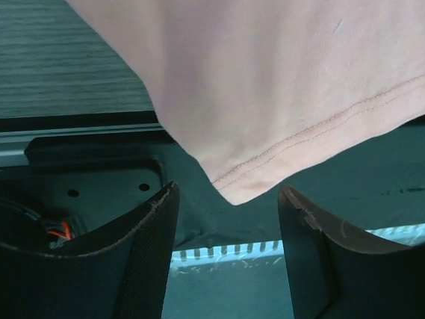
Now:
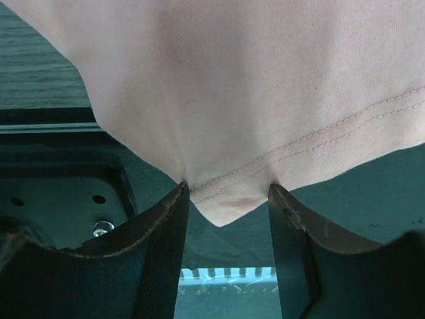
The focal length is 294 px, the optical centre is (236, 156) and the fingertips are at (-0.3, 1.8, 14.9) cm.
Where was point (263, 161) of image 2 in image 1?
[275, 150]
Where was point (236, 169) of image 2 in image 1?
[254, 157]
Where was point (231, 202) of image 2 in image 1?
[248, 185]
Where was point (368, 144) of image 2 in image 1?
[351, 133]
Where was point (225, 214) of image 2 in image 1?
[243, 196]
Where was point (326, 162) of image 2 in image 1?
[321, 148]
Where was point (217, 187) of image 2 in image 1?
[238, 173]
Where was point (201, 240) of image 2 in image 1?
[220, 219]
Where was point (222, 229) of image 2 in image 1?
[238, 208]
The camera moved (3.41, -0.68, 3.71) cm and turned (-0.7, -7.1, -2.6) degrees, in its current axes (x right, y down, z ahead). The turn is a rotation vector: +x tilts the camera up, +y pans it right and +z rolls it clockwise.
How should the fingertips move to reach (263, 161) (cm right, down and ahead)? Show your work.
Same point in image 1: (275, 150)
Lens distortion: small
With the camera's turn undone = (275, 150) rotated by (0.7, 7.1, 2.6) degrees = (313, 149)
Disparity in x = 313 − 263 = 50 px
Pixels from centre = 313 − 236 = 77 px
Depth = (focal length × move right − pixels from centre × move ahead) ÷ disparity = (294 × 3.41 − 77 × 3.71) ÷ 50 = (1002.54 − 285.67) ÷ 50 = 716.87 ÷ 50 = 14.3 cm
Right of the camera = (x − centre x) × depth ÷ focal length = (263 − 236) × 14.3 ÷ 294 = 1.3 cm
Down from the camera = (y − centre y) × depth ÷ focal length = (161 − 156) × 14.3 ÷ 294 = 0.2 cm
From the fingertips = (right, down, depth) − fingertips = (1.3, 0.2, 14.3) − (-0.3, 1.8, 14.9) = (1.6, -1.6, -0.6) cm
Between the fingers? maybe
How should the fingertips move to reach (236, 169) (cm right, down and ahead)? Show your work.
Same point in image 1: (254, 157)
Lens distortion: small
With the camera's turn undone = (254, 157) rotated by (0.7, 7.1, 2.6) degrees = (291, 155)
Disparity in x = 291 − 236 = 55 px
Pixels from centre = 291 − 236 = 55 px
Depth = (focal length × move right − pixels from centre × move ahead) ÷ disparity = (294 × 3.41 − 55 × 3.71) ÷ 55 = (1002.54 − 204.05) ÷ 55 = 798.49 ÷ 55 = 14.5 cm
Right of the camera = (x − centre x) × depth ÷ focal length = (236 − 236) × 14.5 ÷ 294 = 0.0 cm
Down from the camera = (y − centre y) × depth ÷ focal length = (169 − 156) × 14.5 ÷ 294 = 0.6 cm
From the fingertips = (right, down, depth) − fingertips = (0.0, 0.6, 14.5) − (-0.3, 1.8, 14.9) = (0.3, -1.2, -0.4) cm
Between the fingers? maybe
